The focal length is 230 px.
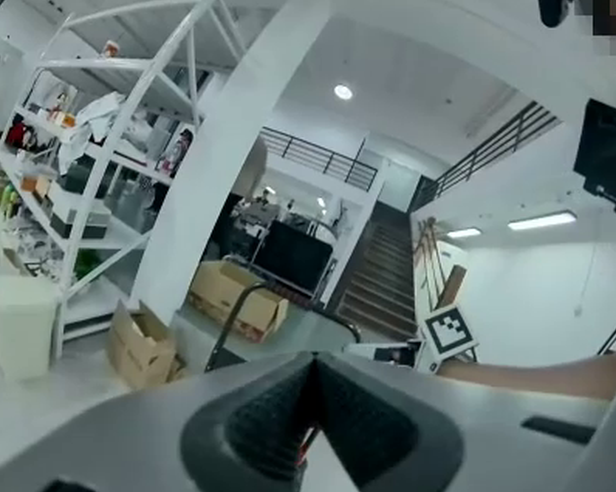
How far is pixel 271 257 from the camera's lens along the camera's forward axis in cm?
277.4

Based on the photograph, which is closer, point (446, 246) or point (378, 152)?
point (446, 246)

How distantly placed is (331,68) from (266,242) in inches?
230.17

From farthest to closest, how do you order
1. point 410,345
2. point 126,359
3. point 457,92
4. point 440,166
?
point 440,166, point 457,92, point 126,359, point 410,345

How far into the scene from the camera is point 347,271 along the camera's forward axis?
301.8 cm

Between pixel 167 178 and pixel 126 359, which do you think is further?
pixel 167 178

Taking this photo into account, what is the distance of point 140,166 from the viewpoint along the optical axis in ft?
3.197

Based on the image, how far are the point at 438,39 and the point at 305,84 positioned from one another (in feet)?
21.761

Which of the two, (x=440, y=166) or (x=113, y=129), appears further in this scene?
(x=440, y=166)

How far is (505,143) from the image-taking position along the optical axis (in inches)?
107.59

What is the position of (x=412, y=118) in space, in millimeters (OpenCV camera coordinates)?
(3173, -3894, 6211)

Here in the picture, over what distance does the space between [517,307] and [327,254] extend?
3062 mm

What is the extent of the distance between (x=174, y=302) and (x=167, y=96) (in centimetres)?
121.3

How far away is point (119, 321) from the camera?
99.6 centimetres

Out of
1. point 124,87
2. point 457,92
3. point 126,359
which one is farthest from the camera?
point 457,92

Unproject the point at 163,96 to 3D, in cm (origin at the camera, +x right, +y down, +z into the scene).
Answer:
(-83.6, -84.9, 108.3)

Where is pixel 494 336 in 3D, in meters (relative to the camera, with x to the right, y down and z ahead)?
(2.960, 1.476, 3.015)

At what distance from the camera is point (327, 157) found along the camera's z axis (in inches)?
288.96

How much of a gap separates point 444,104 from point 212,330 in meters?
7.070

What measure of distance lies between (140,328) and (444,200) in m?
5.271

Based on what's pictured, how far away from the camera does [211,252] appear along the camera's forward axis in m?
3.440

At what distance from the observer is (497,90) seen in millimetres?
3740

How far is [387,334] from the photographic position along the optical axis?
9.848ft
